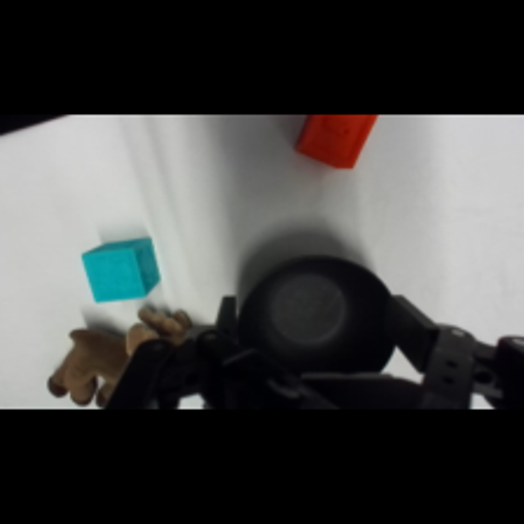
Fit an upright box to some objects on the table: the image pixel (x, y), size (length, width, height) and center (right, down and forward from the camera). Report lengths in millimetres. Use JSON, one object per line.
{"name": "cyan cube", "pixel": [125, 270], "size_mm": [59, 59, 52], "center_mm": [-153, 6, 322]}

